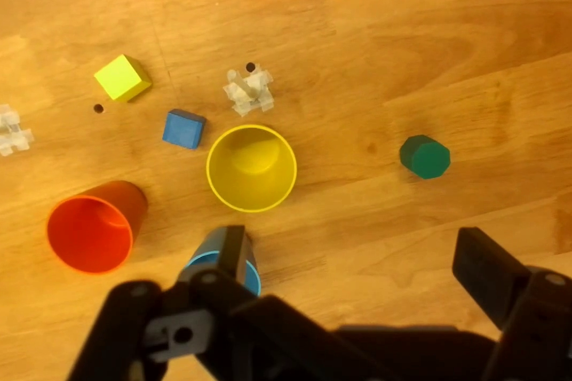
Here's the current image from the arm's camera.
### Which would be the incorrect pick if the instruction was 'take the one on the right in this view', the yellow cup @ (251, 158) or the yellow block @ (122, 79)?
the yellow block

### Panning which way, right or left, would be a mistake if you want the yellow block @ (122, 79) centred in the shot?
right

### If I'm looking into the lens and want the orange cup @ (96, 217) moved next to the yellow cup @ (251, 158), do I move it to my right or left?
left

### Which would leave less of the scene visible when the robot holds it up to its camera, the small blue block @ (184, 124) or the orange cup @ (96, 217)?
the orange cup

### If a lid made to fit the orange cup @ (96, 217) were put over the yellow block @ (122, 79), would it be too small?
no

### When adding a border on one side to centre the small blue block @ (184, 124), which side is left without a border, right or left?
right

